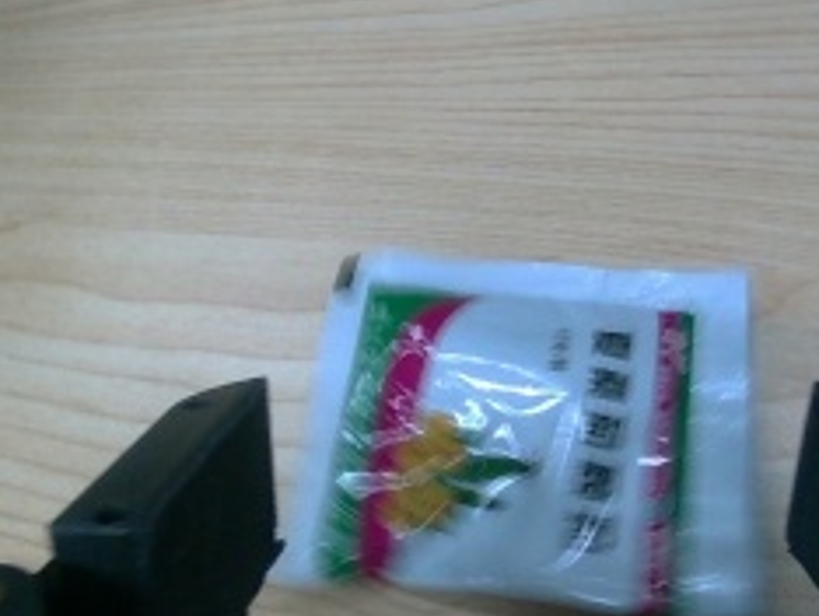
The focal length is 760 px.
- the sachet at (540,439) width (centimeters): 8.2
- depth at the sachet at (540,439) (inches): 5.2
